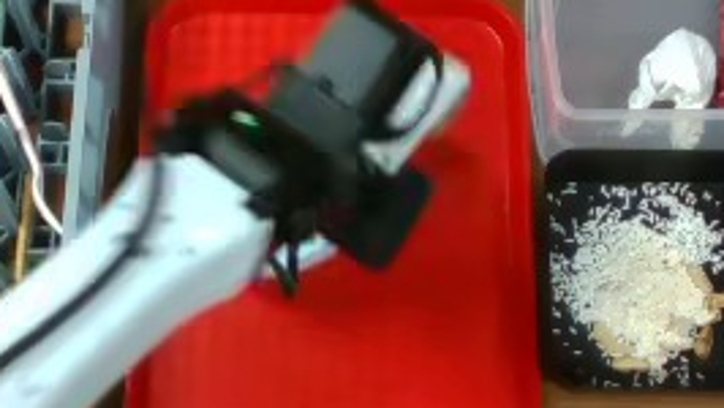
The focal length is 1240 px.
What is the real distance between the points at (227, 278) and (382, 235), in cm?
19.8
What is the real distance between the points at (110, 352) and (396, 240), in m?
0.276
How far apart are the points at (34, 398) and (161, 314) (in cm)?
7.5
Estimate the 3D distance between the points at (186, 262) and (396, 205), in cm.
23.7
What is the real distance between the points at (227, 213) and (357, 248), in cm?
21.1
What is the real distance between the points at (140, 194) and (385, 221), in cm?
23.0
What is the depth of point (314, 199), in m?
0.562
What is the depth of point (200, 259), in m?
0.516
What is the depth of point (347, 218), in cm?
68.2
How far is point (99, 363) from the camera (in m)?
0.481
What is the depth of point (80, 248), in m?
0.503
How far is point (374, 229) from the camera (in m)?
0.724
